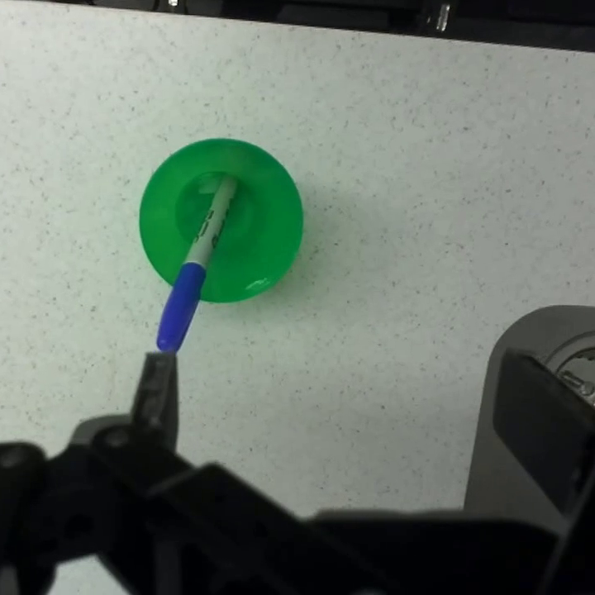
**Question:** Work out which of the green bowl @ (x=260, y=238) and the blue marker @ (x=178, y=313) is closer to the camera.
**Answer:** The blue marker

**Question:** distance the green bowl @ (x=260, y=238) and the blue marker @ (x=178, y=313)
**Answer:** 4 inches

